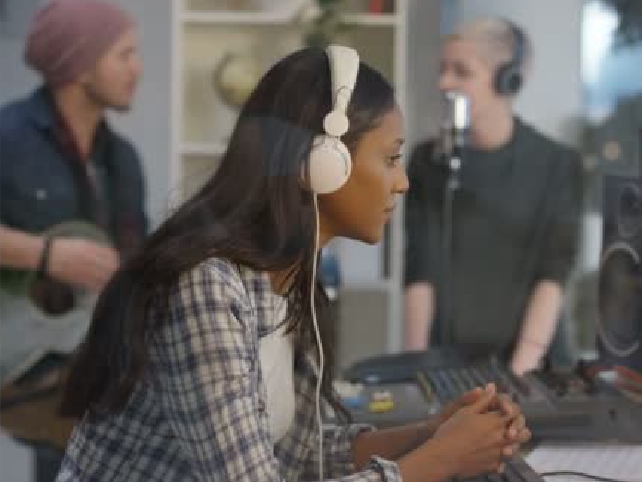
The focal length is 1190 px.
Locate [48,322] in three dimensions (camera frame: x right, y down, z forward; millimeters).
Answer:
(-602, 180, 2610)

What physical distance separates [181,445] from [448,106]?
1548 millimetres

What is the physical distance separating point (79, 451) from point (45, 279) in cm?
151

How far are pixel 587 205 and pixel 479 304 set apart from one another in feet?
1.08

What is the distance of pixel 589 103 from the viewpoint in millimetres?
2677

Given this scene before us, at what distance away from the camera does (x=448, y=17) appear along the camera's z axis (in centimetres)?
261

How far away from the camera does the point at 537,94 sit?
2596 millimetres

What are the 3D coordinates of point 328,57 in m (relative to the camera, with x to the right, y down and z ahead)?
(0.01, -0.17, 1.09)

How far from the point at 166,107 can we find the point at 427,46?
1.97ft

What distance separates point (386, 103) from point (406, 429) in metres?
0.35

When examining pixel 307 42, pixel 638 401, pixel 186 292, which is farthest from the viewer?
pixel 307 42

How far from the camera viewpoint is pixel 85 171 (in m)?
2.60

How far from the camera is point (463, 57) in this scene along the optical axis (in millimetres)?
2554

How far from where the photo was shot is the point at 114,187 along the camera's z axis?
8.71ft

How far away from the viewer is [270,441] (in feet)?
3.45

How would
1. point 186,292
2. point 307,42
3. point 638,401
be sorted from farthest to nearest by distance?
point 307,42
point 638,401
point 186,292

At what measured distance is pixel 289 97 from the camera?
109 cm

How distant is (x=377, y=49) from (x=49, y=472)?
4.68 ft

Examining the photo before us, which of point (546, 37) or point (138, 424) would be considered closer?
point (138, 424)

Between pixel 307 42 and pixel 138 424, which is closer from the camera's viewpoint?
pixel 138 424

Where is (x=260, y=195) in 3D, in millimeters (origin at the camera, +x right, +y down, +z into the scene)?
(-57, -43, 1105)

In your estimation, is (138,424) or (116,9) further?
(116,9)

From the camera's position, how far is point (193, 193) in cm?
120
